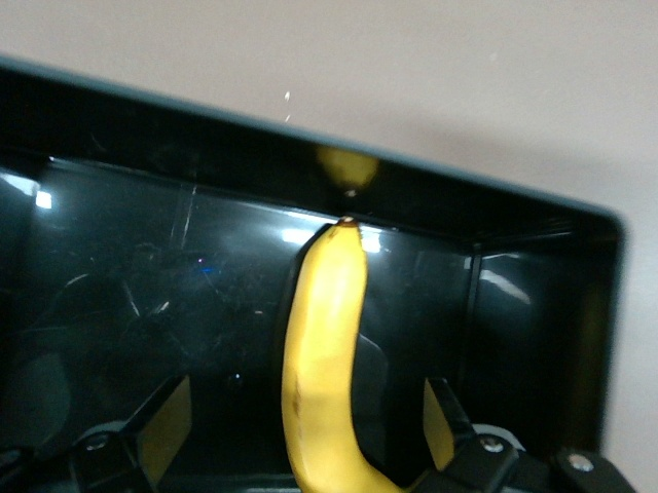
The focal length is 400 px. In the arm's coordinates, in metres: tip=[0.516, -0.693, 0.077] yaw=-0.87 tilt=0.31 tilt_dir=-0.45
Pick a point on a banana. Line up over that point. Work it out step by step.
Banana: at (324, 359)
Going straight down, the gripper lands at: (289, 374)
Error right in the picture ≈ 0.018 m
Error up in the picture ≈ 0.007 m
Picture right, in the arm's axes = (cos(yaw), sin(yaw)) = (cos(-0.87), sin(-0.87)) = (0.645, -0.764)
Picture up, in the arm's axes = (-sin(yaw), cos(yaw)) = (0.764, 0.645)
Move = error right × picture right + error up × picture up = 0.018 × (0.645, -0.764) + 0.007 × (0.764, 0.645) = (0.017, -0.009) m
Target = tip + move = (0.516, -0.693) + (0.017, -0.009) = (0.533, -0.702) m
Length of the move = √(0.017² + (-0.009)²) = 0.019 m
Lined up before the move (within 0.02 m)? 0.019 < 0.02, so yes
